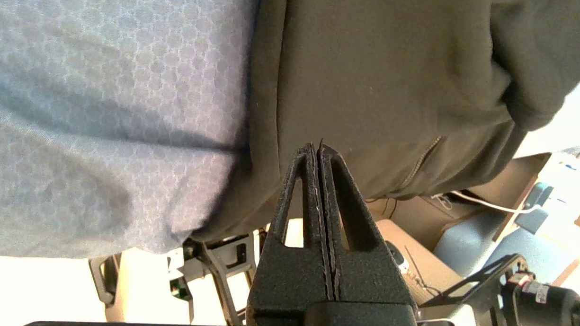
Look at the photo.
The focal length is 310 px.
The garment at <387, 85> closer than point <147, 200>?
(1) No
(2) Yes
1
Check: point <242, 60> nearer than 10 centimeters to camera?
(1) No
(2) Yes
1
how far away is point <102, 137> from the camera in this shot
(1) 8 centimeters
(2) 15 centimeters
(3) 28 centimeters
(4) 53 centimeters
2
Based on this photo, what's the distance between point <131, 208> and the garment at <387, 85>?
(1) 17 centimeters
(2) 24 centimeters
1
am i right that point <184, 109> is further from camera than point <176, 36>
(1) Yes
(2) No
1
